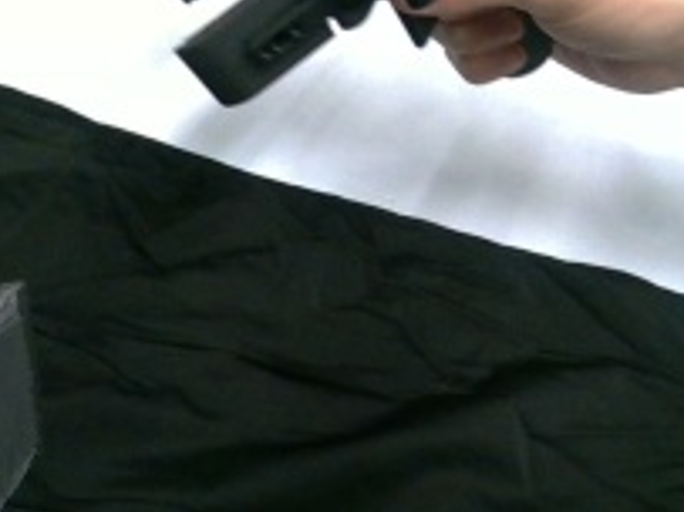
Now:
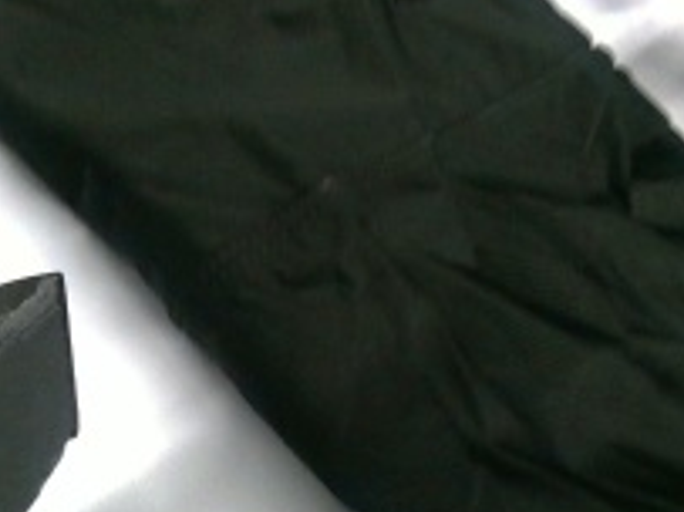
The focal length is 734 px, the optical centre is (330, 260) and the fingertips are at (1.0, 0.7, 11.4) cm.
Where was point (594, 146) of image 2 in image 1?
[107, 224]
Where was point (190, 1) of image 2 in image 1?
out of view
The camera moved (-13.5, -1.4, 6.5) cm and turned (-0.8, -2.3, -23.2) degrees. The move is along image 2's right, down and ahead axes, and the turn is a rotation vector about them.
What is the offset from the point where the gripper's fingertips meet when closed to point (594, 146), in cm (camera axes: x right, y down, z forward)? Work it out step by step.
In image 1: (107, 224)
Lens distortion: small
Without the rotation = (107, 224) rotated by (0.8, 2.3, 23.2) degrees = (172, 136)
Parallax in x = 172 - 594 = -422 px
Pixels from centre = 172 - 330 = -158 px
Depth = (focal length × move right - pixels from centre × move ahead) / parallax = (734 × (-13.5) - (-158) × 6.5) / (-422) = (-9909 - (-1027)) / (-422) = -8882 / (-422) = 21.0 cm
Right of the camera = (x - centre x) × depth / focal length = (594 - 330) × 21.0 / 734 = 7.6 cm
Down from the camera = (y - centre y) × depth / focal length = (146 - 260) × 21.0 / 734 = -3.3 cm
From the fingertips = (right, down, depth) - fingertips = (7.6, -3.3, 21.0) - (1.0, 0.7, 11.4) = (6.6, -4.0, 9.6) cm
Between the fingers? no
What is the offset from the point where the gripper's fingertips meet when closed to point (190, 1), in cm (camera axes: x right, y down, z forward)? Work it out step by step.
In image 1: out of view, so can't triangulate
Depth by eye ≈ 18.1 cm
Right of the camera = (x - centre x) × depth / focal length = (190 - 330) × 18.1 / 734 = -3.5 cm
Down from the camera = (y - centre y) × depth / focal length = (1 - 260) × 18.1 / 734 = -6.4 cm
From the fingertips = (right, down, depth) - fingertips = (-3.5, -6.4, 18.1) - (1.0, 0.7, 11.4) = (-4.5, -7.1, 6.7) cm
Between the fingers? no
